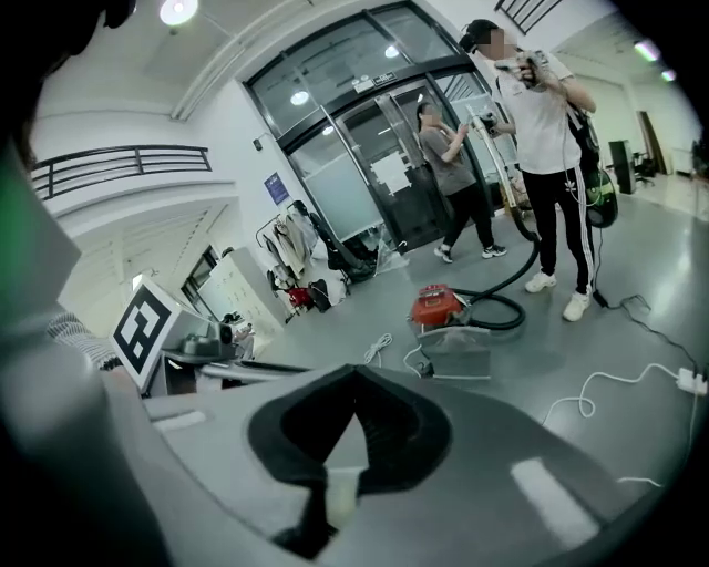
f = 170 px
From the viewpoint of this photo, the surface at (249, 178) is 2.2 metres away.
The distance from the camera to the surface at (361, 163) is 2.3 metres.
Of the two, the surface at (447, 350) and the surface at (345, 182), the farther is the surface at (345, 182).
